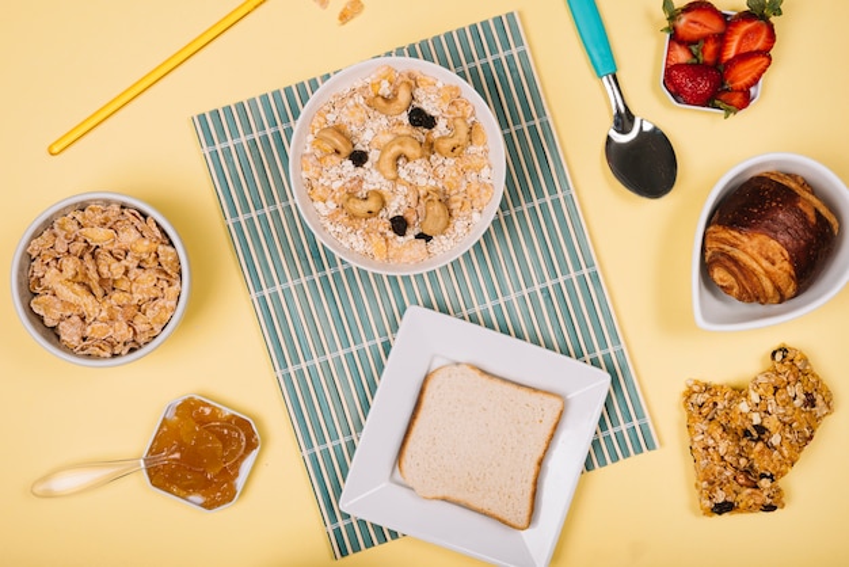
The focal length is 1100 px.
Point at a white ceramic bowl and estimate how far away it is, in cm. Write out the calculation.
Location: (343, 84)
Edges: (292, 144), (503, 182)
Size in pixels = √((503 − 292)² + (182 − 144)²) = 214 px
Physical size ≈ 16.0 cm
Distance = focal length × physical size ÷ size in pixels = 1100 × 16.0 ÷ 214 = 82.2 cm
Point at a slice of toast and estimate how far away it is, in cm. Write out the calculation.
Location: (479, 442)
Edges: (418, 400), (536, 482)
Size in pixels = √((536 − 418)² + (482 − 400)²) = 144 px
Physical size ≈ 11.2 cm
Distance = focal length × physical size ÷ size in pixels = 1100 × 11.2 ÷ 144 = 85.6 cm
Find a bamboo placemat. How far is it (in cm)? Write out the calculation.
Location: (368, 305)
Edges: (233, 244), (604, 289)
Size in pixels = √((604 − 233)² + (289 − 244)²) = 374 px
Physical size ≈ 29.4 cm
Distance = focal length × physical size ÷ size in pixels = 1100 × 29.4 ÷ 374 = 86.5 cm
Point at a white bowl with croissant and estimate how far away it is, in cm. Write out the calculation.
Location: (769, 243)
Edges: (714, 330), (821, 164)
Size in pixels = √((821 − 714)² + (330 − 164)²) = 197 px
Physical size ≈ 14.6 cm
Distance = focal length × physical size ÷ size in pixels = 1100 × 14.6 ÷ 197 = 81.5 cm
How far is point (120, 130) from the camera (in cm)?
86.8
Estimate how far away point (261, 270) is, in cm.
86.7
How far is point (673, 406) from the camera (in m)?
0.882
